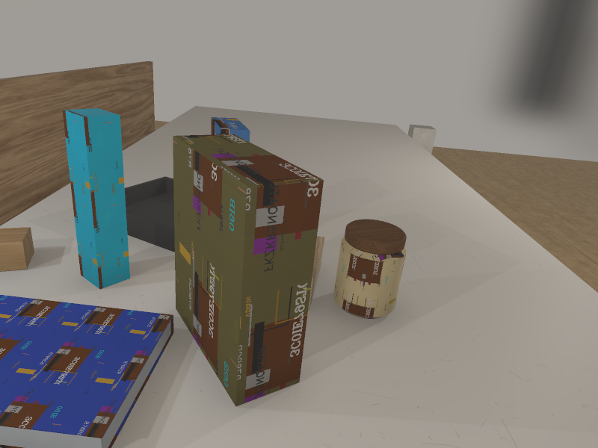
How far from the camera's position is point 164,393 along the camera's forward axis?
0.372 metres

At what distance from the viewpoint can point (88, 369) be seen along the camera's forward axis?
0.357 m

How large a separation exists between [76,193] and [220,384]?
26.7 centimetres

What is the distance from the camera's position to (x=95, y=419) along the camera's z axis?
0.314 metres

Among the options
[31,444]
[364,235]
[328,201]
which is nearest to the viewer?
[31,444]

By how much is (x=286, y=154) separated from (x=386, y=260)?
77.4 centimetres

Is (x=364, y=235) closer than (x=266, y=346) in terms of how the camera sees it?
No

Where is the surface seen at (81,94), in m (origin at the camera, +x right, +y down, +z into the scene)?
(-0.604, -0.361, 1.214)

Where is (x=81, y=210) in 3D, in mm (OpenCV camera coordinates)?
(-241, -15, 484)

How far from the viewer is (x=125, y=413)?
344mm

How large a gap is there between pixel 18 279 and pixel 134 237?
16.3 cm

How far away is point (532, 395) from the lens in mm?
411

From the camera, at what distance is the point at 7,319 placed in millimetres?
407

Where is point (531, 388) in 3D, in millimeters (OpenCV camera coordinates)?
(224, 159, 420)

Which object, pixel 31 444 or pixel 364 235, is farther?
pixel 364 235

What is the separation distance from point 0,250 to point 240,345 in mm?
355

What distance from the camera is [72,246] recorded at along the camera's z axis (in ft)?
1.957

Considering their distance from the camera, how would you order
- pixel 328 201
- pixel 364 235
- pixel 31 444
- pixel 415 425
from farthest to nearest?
pixel 328 201 → pixel 364 235 → pixel 415 425 → pixel 31 444

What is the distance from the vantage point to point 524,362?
0.456m

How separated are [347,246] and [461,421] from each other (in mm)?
202

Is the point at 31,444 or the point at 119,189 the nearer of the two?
the point at 31,444

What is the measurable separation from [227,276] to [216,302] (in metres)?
0.041

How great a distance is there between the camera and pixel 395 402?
1.267 ft
